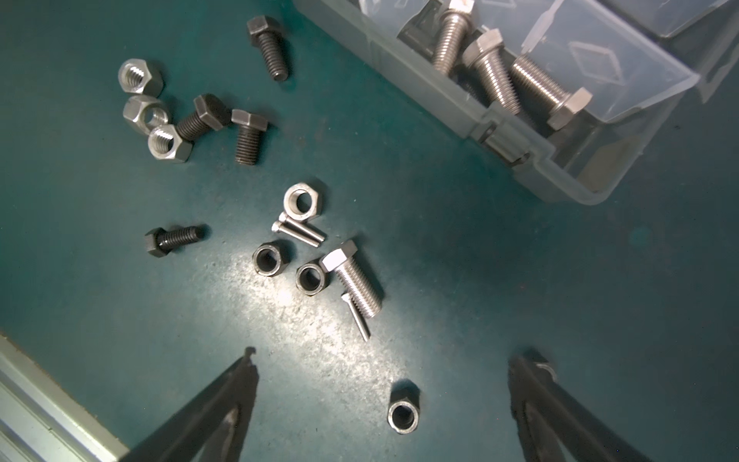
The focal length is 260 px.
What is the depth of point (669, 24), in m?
0.162
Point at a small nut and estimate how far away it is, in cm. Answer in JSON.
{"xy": [139, 77], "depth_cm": 19.9}
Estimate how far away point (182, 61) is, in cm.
20.6
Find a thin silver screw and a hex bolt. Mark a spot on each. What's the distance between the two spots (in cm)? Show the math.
Thin silver screw: pixel (278, 226), depth ~ 18.6 cm
Hex bolt: pixel (563, 103), depth ~ 16.0 cm
Gap across the image ~ 19.9 cm
Depth gap = 18.6 - 16.0 = 2.6 cm
Straight-line distance = sqrt(gap across the image**2 + depth gap**2) = sqrt(19.9**2 + 2.6**2) = 20.1 cm
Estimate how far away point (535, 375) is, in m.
0.080
